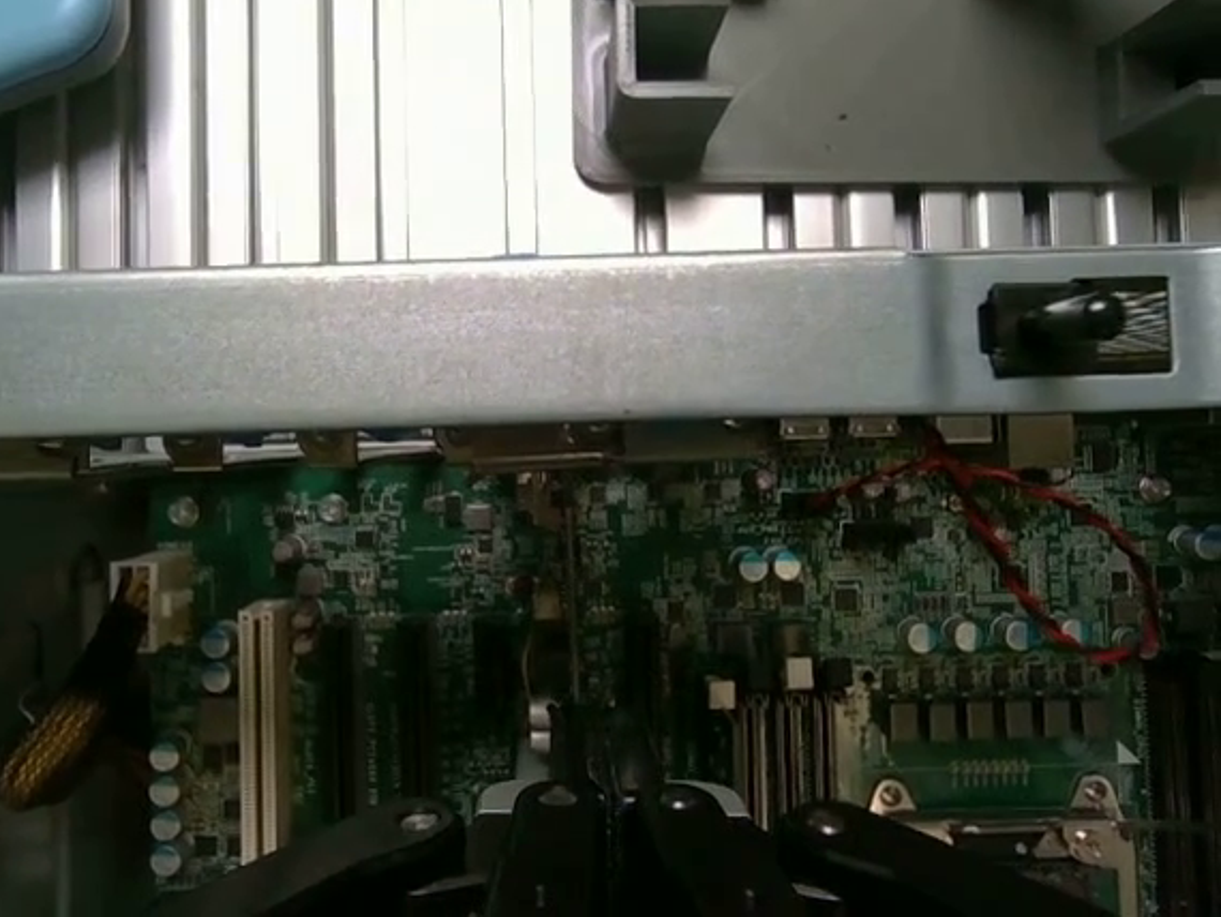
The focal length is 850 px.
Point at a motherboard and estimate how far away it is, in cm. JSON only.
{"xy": [371, 628], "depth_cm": 23.3}
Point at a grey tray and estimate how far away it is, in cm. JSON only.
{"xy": [823, 37], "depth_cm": 25.3}
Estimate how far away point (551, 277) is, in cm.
8.3
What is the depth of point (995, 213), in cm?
25.6
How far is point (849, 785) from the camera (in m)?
0.230
